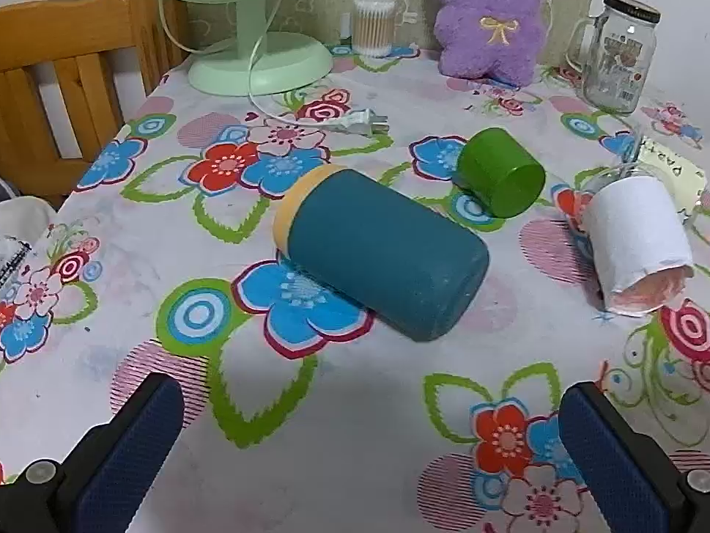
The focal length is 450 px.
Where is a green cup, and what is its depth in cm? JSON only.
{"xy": [496, 168], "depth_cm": 29.7}
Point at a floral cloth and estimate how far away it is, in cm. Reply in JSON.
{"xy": [365, 506], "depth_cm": 17.6}
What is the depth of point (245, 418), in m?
0.204
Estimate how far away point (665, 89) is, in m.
0.587
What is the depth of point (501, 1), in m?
0.440
